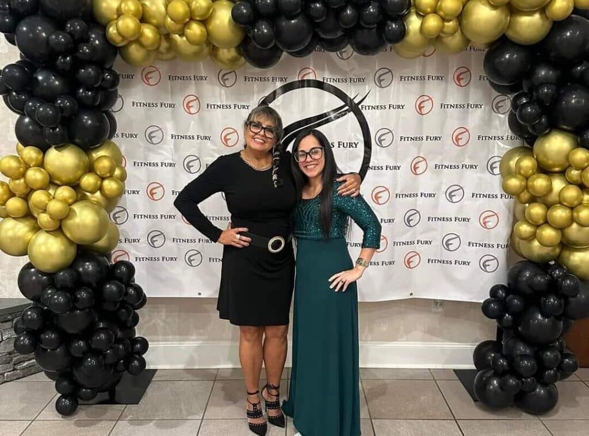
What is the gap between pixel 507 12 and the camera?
216cm

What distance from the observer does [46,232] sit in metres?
2.29

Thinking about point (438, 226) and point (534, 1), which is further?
point (438, 226)

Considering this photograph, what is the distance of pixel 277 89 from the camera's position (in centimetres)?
271

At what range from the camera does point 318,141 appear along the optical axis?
6.88 ft

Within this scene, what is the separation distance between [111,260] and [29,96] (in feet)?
3.26

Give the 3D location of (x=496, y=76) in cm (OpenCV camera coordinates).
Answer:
(98, -69, 235)

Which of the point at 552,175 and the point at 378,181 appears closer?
the point at 552,175

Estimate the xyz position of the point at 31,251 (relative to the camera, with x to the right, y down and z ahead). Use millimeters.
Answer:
(-1243, 159, 2277)

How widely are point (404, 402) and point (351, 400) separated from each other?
67cm

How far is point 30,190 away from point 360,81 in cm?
179

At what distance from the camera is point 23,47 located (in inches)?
84.0

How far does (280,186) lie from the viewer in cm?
220

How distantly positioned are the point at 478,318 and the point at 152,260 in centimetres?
209

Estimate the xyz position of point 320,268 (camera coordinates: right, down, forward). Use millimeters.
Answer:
(114, 225, 2156)

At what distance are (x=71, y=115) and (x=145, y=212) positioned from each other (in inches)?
31.1

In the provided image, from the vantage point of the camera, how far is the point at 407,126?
9.03 ft

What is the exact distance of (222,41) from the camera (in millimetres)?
2311

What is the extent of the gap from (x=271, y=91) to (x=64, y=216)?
1272 mm

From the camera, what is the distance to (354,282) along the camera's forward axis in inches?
86.4

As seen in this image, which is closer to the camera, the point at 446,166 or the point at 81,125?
the point at 81,125
